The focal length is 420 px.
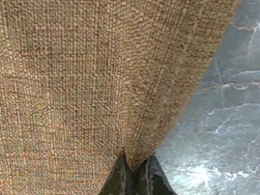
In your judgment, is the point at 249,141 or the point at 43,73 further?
the point at 249,141

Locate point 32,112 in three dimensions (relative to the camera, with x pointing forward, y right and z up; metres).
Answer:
(0.134, -0.031, -0.005)

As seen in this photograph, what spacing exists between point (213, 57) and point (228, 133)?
0.105ft

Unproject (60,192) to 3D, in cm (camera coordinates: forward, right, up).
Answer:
(15.9, -2.7, -3.7)

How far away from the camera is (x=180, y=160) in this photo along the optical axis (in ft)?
0.494

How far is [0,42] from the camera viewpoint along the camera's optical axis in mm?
118

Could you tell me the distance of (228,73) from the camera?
0.416 feet

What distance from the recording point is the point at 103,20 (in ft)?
0.373

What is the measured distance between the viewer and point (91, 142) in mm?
142

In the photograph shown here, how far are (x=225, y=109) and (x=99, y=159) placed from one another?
1.86 inches

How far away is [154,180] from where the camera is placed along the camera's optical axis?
0.377 feet

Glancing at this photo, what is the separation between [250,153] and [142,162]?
42 mm

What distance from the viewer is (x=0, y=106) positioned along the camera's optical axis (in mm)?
132

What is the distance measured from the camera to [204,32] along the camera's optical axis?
0.380 ft

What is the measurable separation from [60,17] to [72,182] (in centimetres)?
6.8

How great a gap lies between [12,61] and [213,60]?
0.192 ft

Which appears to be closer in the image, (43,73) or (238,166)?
(43,73)

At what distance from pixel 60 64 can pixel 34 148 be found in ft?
0.121

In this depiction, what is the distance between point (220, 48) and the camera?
122mm

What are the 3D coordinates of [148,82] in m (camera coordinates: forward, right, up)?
(0.126, 0.006, 0.004)

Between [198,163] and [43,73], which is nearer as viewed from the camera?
[43,73]
